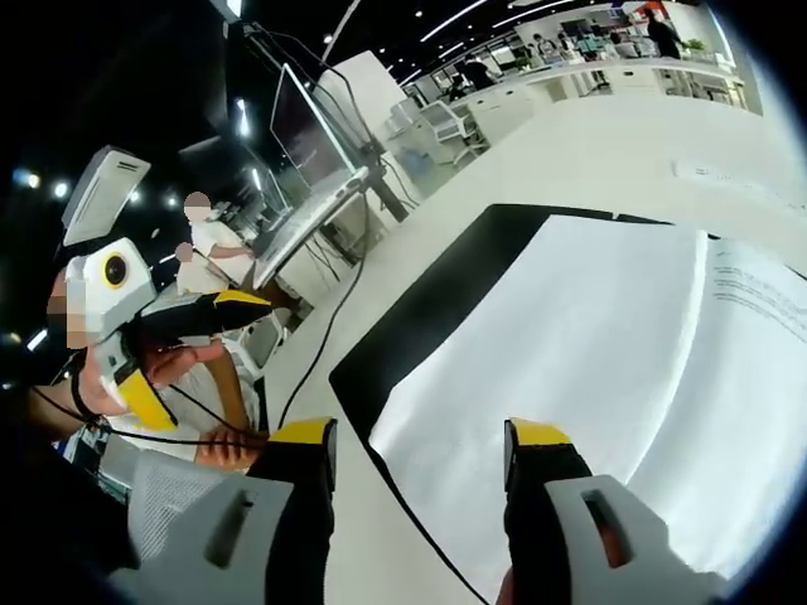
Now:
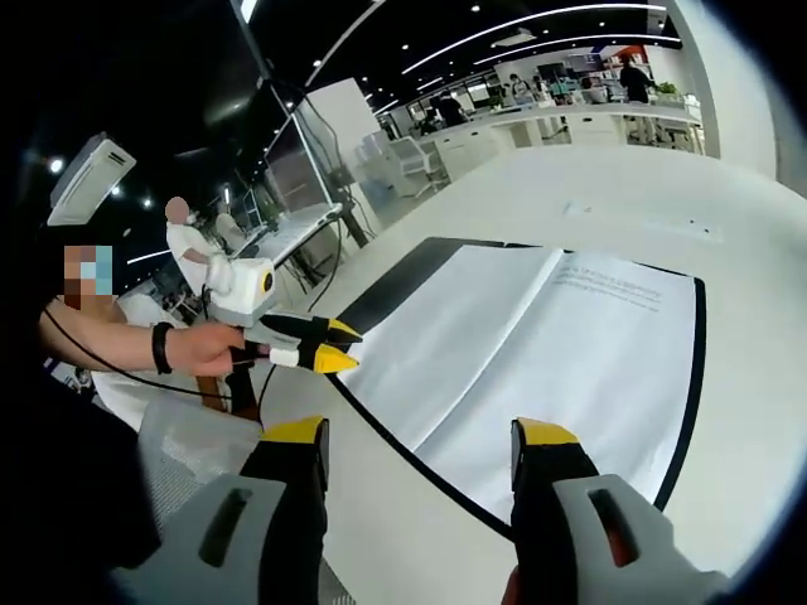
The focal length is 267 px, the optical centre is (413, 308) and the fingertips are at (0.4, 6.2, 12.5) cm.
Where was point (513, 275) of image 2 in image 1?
[648, 264]
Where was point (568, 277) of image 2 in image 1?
[734, 289]
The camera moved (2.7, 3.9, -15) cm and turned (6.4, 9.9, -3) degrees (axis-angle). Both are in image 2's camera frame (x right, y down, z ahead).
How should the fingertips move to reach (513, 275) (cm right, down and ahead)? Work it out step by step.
Same point in image 1: (648, 264)
Lens distortion: too large to triangulate
Depth by eye: about 31.6 cm
Right of the camera: about 12.6 cm
Down from the camera: about -4.1 cm
From the fingertips = (right, down, depth) - fingertips = (12.6, -4.1, 31.6) - (0.4, 6.2, 12.5) = (12.2, -10.3, 19.1) cm
Between the fingers? no
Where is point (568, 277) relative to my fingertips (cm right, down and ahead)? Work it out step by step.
Same point in image 1: (734, 289)
Lens distortion: too large to triangulate
Depth by eye: about 26.3 cm
Right of the camera: about 17.4 cm
Down from the camera: about -3.4 cm
From the fingertips = (right, down, depth) - fingertips = (17.4, -3.4, 26.3) - (0.4, 6.2, 12.5) = (17.0, -9.6, 13.8) cm
Between the fingers? no
